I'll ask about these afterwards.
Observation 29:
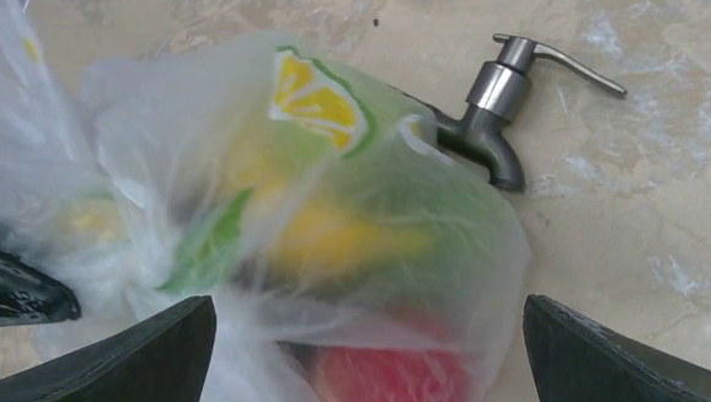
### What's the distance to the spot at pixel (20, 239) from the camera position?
approximately 16.0 cm

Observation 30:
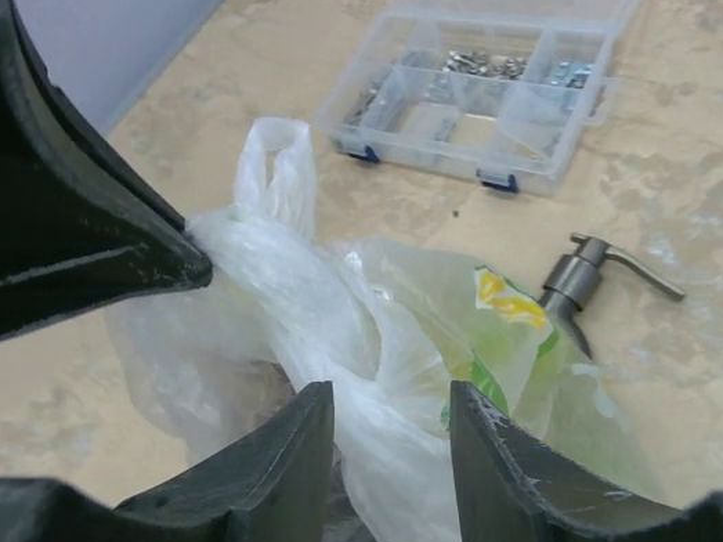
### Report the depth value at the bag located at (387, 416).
approximately 19.0 cm

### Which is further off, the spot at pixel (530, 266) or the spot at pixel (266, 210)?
the spot at pixel (530, 266)

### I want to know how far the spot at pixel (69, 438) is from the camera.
approximately 45.5 cm

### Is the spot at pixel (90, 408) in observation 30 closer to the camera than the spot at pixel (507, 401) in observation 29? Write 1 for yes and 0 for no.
0

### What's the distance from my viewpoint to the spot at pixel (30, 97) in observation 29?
approximately 16.4 cm

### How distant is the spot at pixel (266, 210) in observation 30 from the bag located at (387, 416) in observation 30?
approximately 9.9 cm

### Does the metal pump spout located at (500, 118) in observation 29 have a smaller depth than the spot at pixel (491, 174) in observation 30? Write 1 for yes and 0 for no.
1

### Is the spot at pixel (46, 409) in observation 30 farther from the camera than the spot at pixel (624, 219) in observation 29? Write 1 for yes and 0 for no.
1

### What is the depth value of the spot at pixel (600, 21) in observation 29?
approximately 28.8 cm

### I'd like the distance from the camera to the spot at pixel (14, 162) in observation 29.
approximately 16.4 cm

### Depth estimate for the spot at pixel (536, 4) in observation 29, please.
approximately 30.6 cm

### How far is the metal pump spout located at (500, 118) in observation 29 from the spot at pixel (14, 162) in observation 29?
approximately 22.2 cm

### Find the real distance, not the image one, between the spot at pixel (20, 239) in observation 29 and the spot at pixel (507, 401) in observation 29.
approximately 23.5 cm

